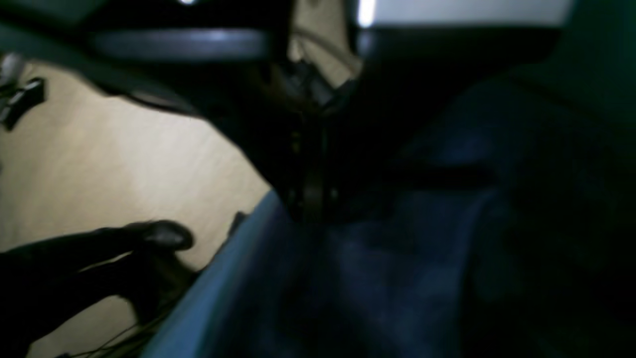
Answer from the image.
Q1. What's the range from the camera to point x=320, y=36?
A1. Maybe 91.8 cm.

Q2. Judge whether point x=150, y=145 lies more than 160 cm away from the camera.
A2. Nope.

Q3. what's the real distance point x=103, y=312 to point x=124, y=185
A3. 52.4 cm or so.

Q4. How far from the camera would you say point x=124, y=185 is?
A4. About 114.1 cm.

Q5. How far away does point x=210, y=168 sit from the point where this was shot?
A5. Looks like 105.7 cm.

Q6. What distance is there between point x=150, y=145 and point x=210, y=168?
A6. About 28.5 cm apart.

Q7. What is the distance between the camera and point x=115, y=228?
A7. Maybe 99.5 cm.

